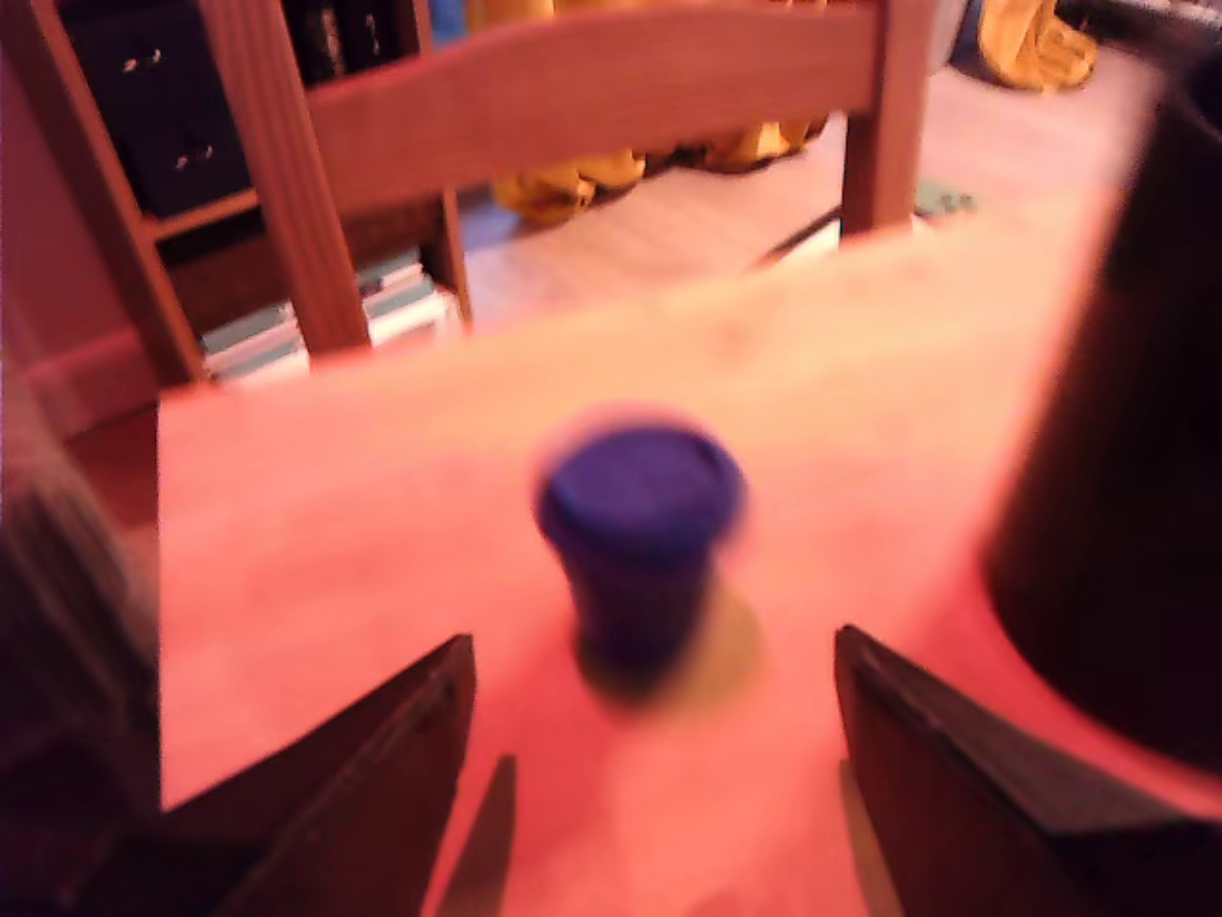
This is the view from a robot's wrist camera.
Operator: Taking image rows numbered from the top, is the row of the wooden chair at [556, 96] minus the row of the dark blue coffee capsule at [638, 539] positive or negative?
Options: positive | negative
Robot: negative
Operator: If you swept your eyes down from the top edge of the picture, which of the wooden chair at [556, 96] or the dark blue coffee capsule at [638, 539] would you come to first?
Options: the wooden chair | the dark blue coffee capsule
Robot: the wooden chair
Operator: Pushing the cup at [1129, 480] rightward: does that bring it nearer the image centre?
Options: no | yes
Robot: no
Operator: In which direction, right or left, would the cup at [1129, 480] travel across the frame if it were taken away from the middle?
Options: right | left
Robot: right
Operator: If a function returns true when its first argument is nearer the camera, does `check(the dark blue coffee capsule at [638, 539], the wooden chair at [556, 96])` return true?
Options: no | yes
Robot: yes
